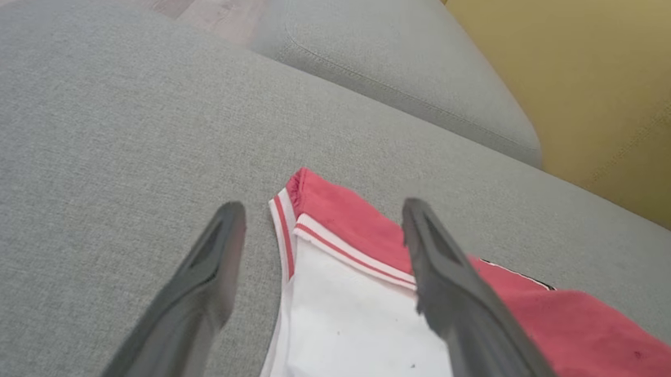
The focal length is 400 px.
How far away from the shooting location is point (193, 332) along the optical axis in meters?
0.072

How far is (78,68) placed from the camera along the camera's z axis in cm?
28.6

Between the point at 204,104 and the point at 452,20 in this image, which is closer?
the point at 204,104

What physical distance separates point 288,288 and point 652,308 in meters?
0.360

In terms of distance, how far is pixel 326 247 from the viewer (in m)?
0.238

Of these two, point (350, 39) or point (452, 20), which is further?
point (452, 20)

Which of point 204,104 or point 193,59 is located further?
point 193,59

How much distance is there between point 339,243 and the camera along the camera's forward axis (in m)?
0.241

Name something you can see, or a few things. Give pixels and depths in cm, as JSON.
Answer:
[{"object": "yellow backrest", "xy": [615, 71], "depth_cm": 72.6}]

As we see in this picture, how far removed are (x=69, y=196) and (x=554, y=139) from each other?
0.843 meters

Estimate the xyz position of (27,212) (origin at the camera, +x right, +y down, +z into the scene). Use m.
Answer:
(-0.155, 0.012, 0.192)

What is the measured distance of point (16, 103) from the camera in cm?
23.9

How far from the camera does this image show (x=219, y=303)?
0.082 metres

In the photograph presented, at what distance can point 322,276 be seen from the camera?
22.7cm

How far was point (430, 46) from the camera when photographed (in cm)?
78.8

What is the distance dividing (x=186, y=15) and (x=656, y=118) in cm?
127.3

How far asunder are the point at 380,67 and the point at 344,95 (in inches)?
8.98

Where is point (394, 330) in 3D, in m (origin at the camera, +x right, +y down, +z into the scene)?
(0.032, 0.077, 0.220)
